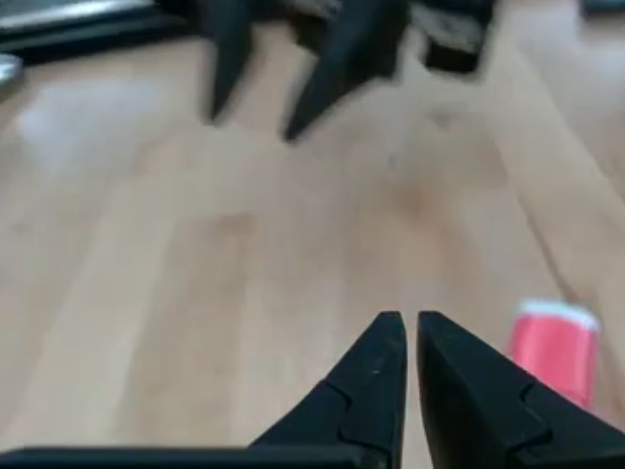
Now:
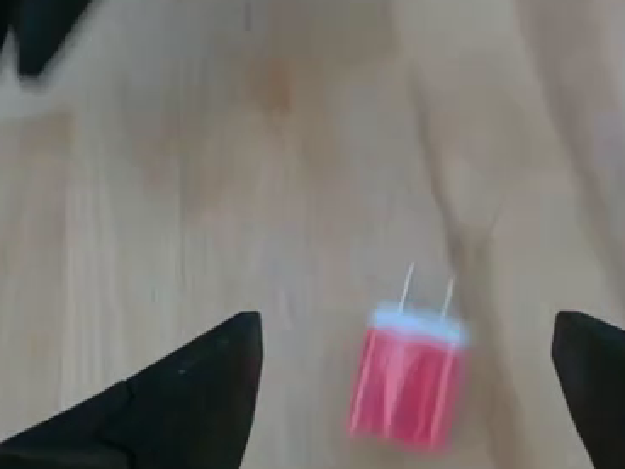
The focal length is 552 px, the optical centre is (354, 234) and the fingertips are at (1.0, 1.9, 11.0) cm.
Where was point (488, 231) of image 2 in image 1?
[595, 286]
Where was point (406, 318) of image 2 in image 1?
[547, 306]
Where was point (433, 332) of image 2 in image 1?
[569, 314]
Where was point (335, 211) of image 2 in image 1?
[467, 278]
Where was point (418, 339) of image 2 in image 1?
[556, 317]
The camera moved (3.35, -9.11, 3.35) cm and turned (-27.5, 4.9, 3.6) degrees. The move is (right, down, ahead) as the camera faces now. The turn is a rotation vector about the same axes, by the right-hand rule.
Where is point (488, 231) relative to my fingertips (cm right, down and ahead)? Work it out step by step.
Match in image 1: (595, 286)
Lens distortion: small
Corrected for the turn = (595, 286) rotated by (27.5, -4.9, -3.6) degrees = (551, -3)
Shift in y = -3 - 231 = -234 px
Pixels from centre = -3 - 234 = -237 px
Depth = (focal length × move down - pixels from centre × move ahead) / shift = (552 × (-9.11) - (-237) × 3.35) / (-234) = (-5028.72 - (-793.95)) / (-234) = -4234.77 / (-234) = 18.1 cm
Right of the camera = (x - centre x) × depth / focal length = (488 - 354) × 18.1 / 552 = 4.4 cm
Down from the camera = (y - centre y) × depth / focal length = (231 - 234) × 18.1 / 552 = -0.1 cm
From the fingertips = (right, down, depth) - fingertips = (4.4, -0.1, 18.1) - (1.0, 1.9, 11.0) = (3.4, -2.0, 7.1) cm
If I closed now, would that point be between the fingertips? no
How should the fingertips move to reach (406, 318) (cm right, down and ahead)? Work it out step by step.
Match in image 1: (547, 306)
Lens distortion: small
Corrected for the turn = (547, 306) rotated by (27.5, -4.9, -3.6) degrees = (500, 22)
Shift in y = 22 - 318 = -296 px
Pixels from centre = 22 - 234 = -212 px
Depth = (focal length × move down - pixels from centre × move ahead) / shift = (552 × (-9.11) - (-212) × 3.35) / (-296) = (-5028.72 - (-710.2)) / (-296) = -4318.52 / (-296) = 14.6 cm
Right of the camera = (x - centre x) × depth / focal length = (406 - 354) × 14.6 / 552 = 1.4 cm
Down from the camera = (y - centre y) × depth / focal length = (318 - 234) × 14.6 / 552 = 2.2 cm
From the fingertips = (right, down, depth) - fingertips = (1.4, 2.2, 14.6) - (1.0, 1.9, 11.0) = (0.4, 0.3, 3.6) cm
If I closed now, would that point be between the fingertips? no
